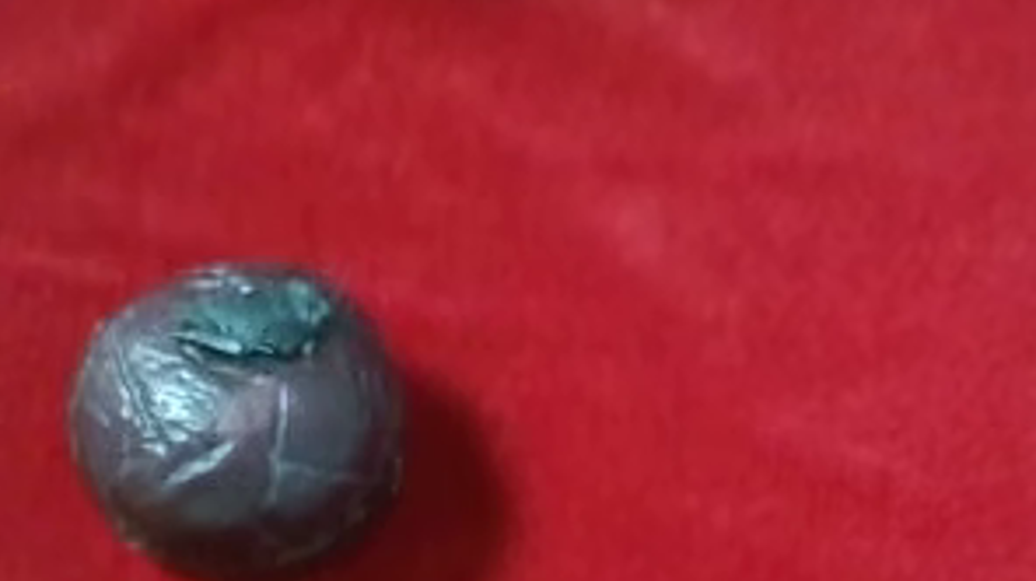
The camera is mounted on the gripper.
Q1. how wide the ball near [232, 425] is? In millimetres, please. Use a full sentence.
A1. Edge to edge, the ball near [232, 425] spans 57 mm.

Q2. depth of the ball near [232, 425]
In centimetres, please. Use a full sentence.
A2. The distance between the lens and the ball near [232, 425] is 36.2 cm.

